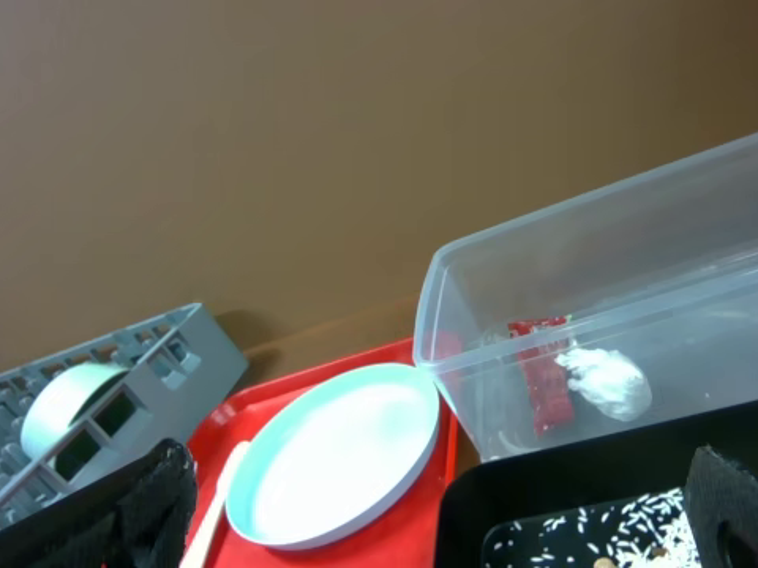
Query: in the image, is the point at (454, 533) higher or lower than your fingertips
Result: Lower
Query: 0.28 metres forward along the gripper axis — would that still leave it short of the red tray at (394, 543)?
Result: No
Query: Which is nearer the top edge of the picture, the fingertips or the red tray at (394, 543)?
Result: The fingertips
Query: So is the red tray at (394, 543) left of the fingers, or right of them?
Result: left
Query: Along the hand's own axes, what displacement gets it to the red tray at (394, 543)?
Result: Left 0.030 metres, then down 0.211 metres, then forward 0.151 metres
